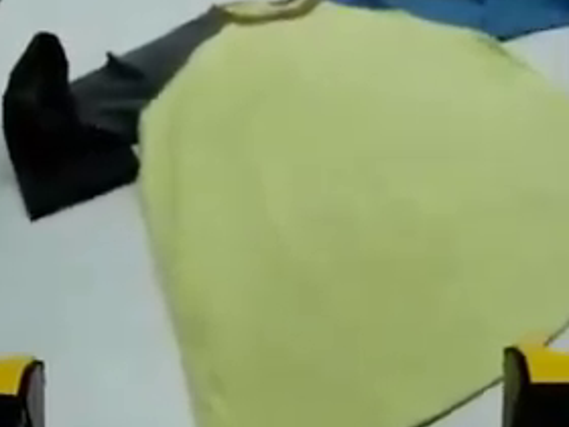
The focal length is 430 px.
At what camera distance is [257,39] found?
1.278 feet

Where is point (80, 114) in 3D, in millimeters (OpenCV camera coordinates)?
(-169, -78, 322)

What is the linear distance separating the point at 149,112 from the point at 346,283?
0.21 metres

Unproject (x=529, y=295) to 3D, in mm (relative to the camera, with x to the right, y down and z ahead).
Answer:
(131, 48, 203)

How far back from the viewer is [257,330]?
0.20 m

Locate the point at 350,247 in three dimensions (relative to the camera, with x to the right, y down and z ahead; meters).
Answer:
(0.036, 0.019, 0.234)

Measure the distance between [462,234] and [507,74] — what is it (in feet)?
0.66

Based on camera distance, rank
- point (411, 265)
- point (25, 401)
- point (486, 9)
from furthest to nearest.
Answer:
point (486, 9)
point (411, 265)
point (25, 401)

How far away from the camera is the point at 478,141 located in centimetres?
28.3

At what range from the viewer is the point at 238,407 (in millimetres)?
180

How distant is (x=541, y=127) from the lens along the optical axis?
0.953 feet

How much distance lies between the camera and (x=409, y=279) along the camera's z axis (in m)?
0.22

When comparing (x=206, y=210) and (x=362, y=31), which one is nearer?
(x=206, y=210)

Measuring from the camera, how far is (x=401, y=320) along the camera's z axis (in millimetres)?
203

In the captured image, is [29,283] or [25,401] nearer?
[25,401]

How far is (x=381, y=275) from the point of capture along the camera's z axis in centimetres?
22.0

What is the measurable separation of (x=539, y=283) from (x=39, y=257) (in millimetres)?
295

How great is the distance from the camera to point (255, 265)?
0.751 ft

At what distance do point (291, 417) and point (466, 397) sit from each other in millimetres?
80

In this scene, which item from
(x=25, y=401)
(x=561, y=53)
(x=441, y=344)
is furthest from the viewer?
(x=561, y=53)

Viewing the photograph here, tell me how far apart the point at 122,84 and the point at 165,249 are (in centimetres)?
19.2

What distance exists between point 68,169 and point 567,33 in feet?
1.79

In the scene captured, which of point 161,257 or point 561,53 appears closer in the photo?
point 161,257
